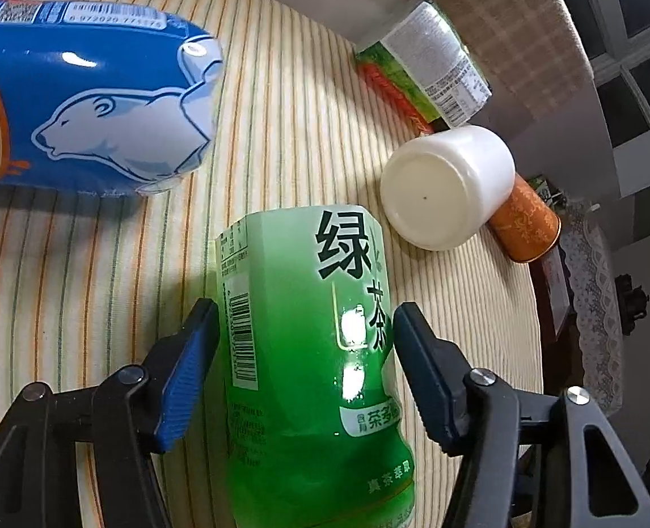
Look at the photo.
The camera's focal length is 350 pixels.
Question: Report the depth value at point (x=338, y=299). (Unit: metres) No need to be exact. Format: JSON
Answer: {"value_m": 0.10}

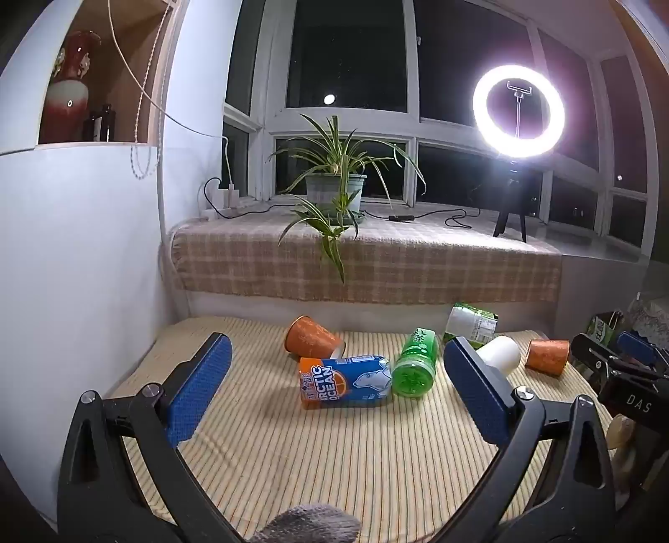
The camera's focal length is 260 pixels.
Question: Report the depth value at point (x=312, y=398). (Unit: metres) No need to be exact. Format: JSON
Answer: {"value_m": 0.30}

